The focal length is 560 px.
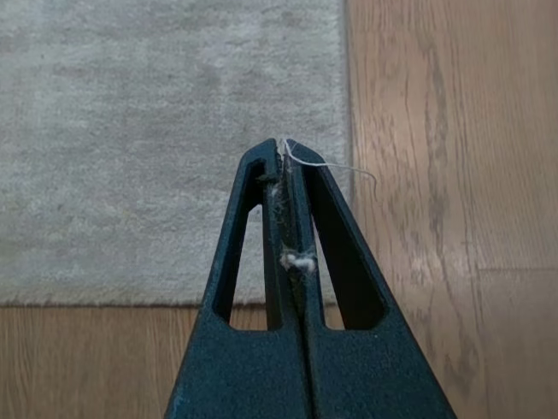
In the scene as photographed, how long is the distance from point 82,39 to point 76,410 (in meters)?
0.448

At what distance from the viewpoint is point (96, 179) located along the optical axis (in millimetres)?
645

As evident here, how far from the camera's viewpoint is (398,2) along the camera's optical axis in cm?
71.8

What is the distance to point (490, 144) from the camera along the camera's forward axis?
2.274 feet

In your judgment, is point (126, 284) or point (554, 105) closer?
point (126, 284)

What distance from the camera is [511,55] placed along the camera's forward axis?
716 millimetres

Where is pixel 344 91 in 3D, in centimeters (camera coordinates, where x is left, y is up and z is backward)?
(-7.9, 14.7, -68.9)

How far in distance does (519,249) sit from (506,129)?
147 mm

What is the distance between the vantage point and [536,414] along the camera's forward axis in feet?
2.105

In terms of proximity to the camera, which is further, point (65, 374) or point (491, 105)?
point (491, 105)

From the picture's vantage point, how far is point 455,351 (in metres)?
0.648

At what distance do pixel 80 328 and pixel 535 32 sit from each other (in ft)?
2.202

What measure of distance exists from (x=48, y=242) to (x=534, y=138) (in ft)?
1.970

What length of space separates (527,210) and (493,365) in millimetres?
186

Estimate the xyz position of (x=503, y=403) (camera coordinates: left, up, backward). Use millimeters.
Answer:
(-247, -215, -641)

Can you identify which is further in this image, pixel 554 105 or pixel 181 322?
pixel 554 105

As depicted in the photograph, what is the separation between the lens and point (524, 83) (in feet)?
2.329

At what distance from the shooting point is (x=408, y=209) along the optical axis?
0.673 metres

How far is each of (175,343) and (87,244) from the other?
153 millimetres

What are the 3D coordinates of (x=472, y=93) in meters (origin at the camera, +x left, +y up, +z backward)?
(-0.238, 0.144, -0.703)

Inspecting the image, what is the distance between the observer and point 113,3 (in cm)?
68.6
